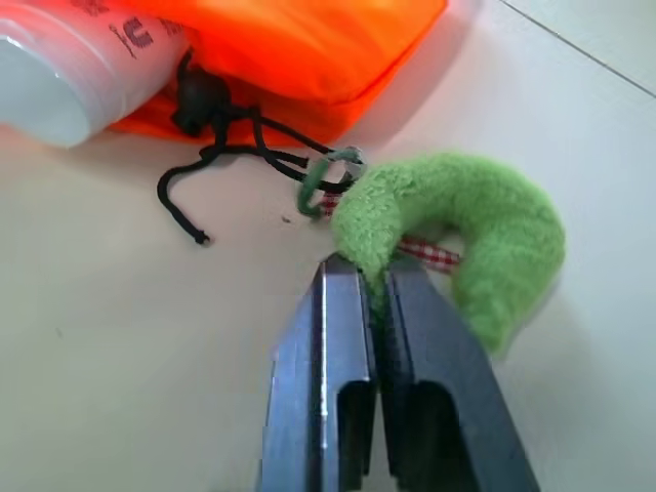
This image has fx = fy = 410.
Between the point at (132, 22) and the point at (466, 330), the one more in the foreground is the point at (466, 330).
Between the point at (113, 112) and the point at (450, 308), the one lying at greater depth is the point at (113, 112).
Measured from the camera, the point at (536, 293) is 9.5cm away.
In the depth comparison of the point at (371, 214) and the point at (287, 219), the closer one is the point at (371, 214).
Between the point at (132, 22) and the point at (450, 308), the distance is 10.9cm.
